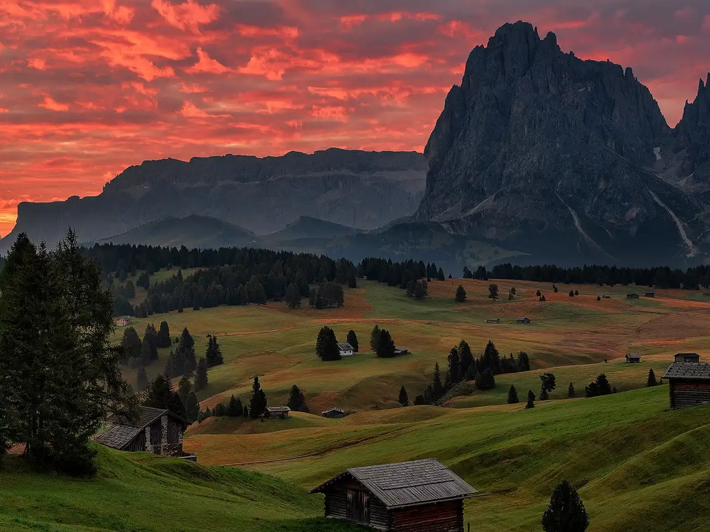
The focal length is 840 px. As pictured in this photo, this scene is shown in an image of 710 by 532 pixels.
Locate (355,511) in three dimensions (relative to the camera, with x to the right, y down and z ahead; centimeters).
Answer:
(-2, 1472, 5030)

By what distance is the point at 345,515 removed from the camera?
50829 millimetres

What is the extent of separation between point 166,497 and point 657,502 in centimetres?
3022

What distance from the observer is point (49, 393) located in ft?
169

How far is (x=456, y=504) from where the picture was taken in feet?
163

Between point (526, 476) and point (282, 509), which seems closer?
point (282, 509)

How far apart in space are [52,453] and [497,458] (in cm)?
3881

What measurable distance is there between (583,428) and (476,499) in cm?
1328

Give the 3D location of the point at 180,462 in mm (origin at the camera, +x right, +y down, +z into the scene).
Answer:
(-13476, 15180, 64298)

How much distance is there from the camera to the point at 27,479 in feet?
154

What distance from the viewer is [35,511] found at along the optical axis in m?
38.9

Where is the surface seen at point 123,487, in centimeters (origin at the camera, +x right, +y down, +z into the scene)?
(-1393, 1337, 4992)

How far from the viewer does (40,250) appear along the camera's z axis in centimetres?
5612

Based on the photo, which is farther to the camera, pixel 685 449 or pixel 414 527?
pixel 685 449

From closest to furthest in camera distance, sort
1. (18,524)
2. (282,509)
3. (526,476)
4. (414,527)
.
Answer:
(18,524) → (414,527) → (282,509) → (526,476)

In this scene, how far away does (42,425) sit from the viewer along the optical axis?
50974 mm

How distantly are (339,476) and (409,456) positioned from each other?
29.4 m

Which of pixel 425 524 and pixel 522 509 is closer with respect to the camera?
pixel 425 524

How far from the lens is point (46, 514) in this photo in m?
39.0

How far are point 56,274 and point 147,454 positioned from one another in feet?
77.5

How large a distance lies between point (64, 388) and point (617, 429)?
44.5 m

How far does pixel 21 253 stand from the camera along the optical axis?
2203 inches

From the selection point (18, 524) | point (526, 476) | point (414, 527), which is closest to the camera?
point (18, 524)
